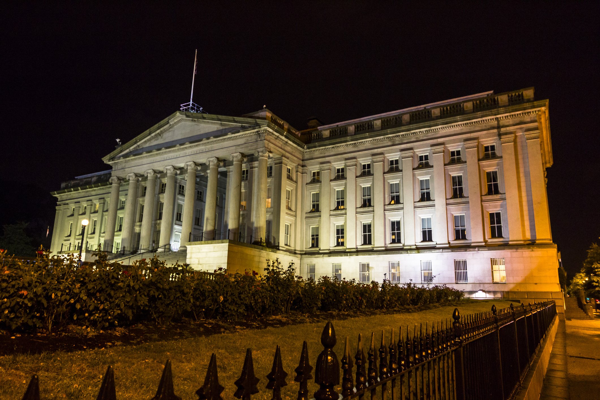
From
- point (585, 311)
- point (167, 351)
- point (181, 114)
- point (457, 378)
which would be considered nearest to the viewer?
point (457, 378)

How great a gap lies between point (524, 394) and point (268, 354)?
15.1 ft

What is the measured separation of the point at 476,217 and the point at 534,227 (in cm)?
462

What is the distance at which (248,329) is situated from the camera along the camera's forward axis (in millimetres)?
11375

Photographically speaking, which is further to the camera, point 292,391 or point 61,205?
point 61,205

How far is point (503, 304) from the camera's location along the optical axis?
1113 inches

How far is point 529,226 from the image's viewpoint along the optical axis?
3569 centimetres

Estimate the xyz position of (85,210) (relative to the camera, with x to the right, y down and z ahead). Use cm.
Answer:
(-3366, 171, 6556)

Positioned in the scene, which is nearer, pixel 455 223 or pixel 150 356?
pixel 150 356

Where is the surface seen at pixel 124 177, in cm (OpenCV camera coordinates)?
(-2138, -277, 5097)

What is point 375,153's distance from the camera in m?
44.7

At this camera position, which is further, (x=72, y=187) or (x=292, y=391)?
(x=72, y=187)

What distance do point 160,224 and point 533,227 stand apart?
3794 centimetres

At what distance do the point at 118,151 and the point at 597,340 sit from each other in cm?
4972

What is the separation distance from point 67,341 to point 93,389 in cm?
311

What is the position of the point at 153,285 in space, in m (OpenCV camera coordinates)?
(-3.85, 2.25, 11.03)

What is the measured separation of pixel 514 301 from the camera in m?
31.9

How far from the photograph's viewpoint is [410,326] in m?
14.2

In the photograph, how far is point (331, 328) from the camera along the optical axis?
8.59 feet

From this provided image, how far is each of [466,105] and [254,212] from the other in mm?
22988

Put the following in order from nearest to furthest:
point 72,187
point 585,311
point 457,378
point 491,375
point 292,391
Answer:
point 457,378
point 491,375
point 292,391
point 585,311
point 72,187

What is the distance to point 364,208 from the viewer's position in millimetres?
44125

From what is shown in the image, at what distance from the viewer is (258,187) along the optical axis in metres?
41.0
